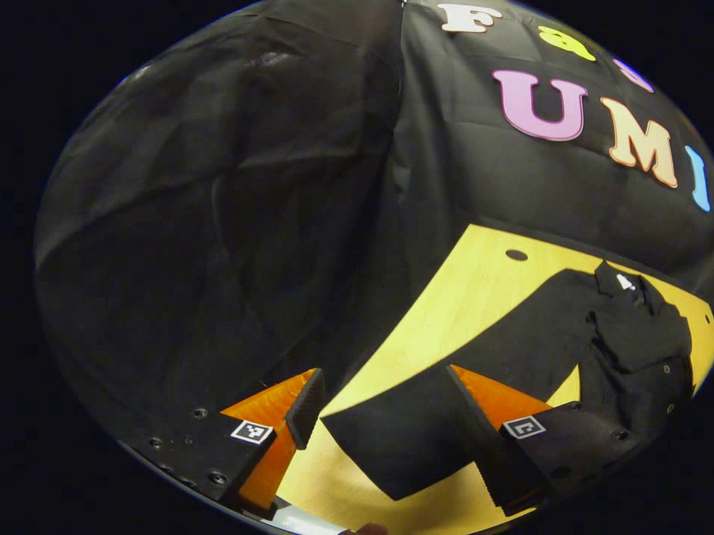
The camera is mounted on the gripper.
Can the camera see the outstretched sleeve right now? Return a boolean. true
